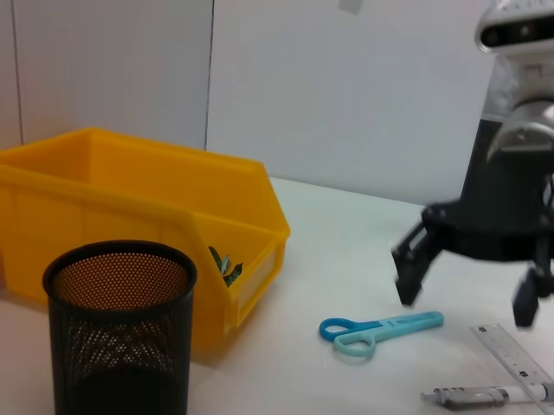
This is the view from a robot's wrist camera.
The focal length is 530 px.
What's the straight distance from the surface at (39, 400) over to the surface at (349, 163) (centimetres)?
56 cm
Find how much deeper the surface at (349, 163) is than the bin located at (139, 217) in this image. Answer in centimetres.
43 cm
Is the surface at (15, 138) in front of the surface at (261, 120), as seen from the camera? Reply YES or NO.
YES
